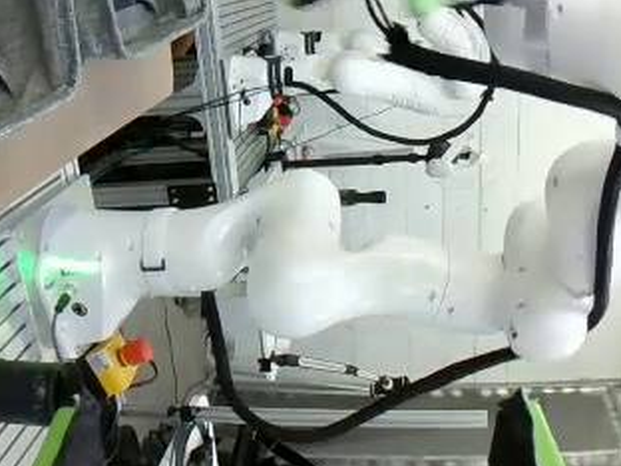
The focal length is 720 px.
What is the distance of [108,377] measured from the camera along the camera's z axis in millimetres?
1019

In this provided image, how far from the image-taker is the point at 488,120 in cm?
357.4

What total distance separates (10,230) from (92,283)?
0.129 meters

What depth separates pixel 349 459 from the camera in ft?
12.819

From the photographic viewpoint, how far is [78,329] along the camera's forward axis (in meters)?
0.958

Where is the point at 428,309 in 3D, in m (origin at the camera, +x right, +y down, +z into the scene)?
(0.140, 0.090, 0.838)

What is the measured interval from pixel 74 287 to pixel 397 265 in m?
0.420

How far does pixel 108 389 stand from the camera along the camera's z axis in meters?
1.027

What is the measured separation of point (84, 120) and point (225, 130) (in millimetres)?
1243

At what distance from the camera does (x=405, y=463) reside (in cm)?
381.1

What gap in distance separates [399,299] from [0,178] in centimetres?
46.6

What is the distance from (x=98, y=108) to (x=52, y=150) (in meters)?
0.121

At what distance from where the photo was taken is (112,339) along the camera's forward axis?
1.022 m

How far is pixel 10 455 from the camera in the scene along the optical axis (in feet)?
2.744

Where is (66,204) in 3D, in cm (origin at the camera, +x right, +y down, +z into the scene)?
(-34.4, -4.1, 98.1)

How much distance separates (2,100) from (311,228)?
40.5cm

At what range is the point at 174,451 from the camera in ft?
3.814

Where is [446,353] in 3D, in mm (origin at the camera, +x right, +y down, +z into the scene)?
(810, 708, 4177)
